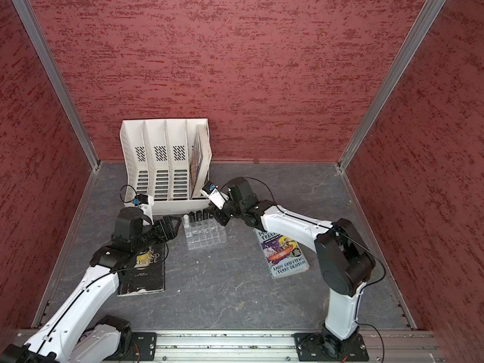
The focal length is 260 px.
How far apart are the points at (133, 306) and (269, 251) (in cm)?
49.4
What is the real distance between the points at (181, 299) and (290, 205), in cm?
57.0
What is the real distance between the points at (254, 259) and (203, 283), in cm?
20.3
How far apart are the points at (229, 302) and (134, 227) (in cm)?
44.2
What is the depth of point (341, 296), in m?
0.551
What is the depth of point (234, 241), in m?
0.981
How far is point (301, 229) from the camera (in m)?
0.576
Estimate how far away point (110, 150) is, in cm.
122.9
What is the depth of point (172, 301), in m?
0.840
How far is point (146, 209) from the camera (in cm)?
73.8
